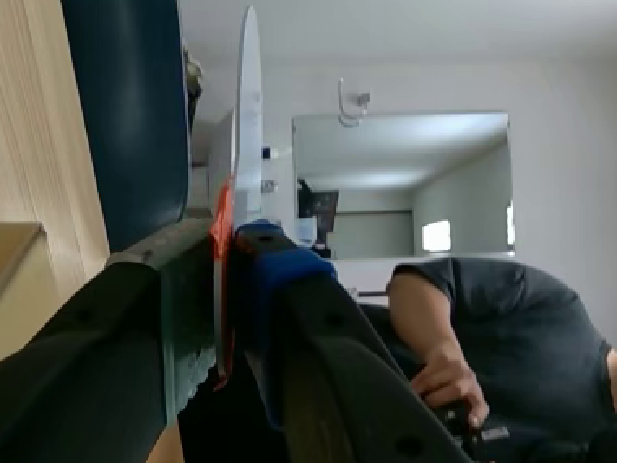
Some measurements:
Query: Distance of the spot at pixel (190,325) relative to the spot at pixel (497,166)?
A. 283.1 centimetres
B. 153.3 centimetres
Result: A. 283.1 centimetres
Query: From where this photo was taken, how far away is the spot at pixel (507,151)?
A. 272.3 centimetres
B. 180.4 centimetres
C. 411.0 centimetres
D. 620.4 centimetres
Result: A. 272.3 centimetres
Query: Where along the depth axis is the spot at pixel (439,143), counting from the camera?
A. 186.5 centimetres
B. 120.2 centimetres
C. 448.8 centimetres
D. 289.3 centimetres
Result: D. 289.3 centimetres
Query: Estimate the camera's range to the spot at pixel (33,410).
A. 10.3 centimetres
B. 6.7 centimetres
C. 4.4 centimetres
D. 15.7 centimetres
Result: B. 6.7 centimetres
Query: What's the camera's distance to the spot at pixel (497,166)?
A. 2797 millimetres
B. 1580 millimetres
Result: A. 2797 millimetres
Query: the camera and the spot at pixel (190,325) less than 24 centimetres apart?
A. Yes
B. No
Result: A. Yes
